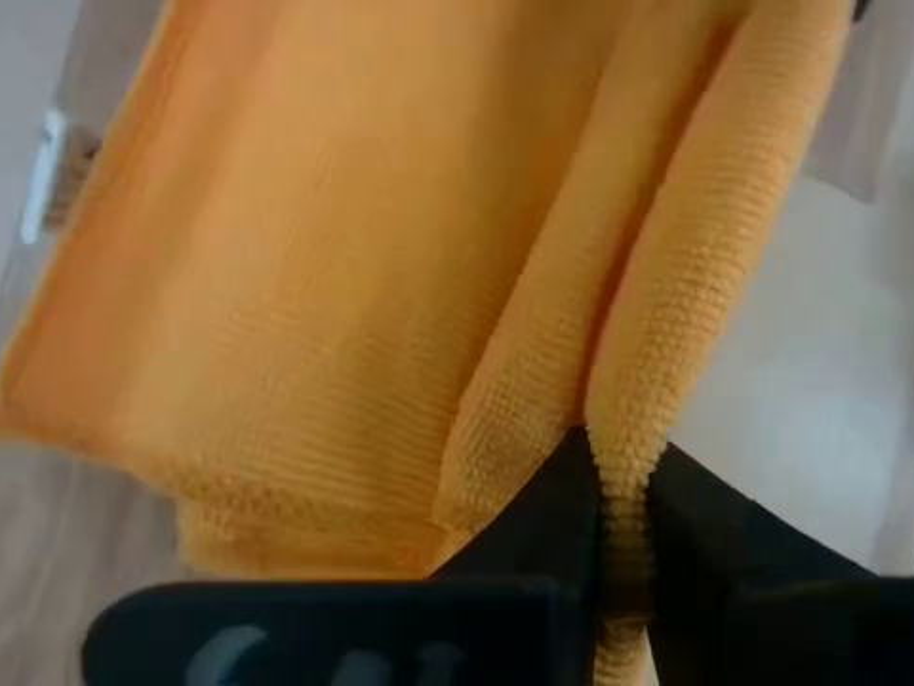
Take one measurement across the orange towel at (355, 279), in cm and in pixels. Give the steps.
Actual size: about 11.3 cm
Opposite edges: (53, 266), (736, 296)
Apparent size = sqrt((736 - 53)^2 + (296 - 266)^2) = 684 px
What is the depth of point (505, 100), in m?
0.130
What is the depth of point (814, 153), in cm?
14.6
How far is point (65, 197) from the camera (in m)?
0.103
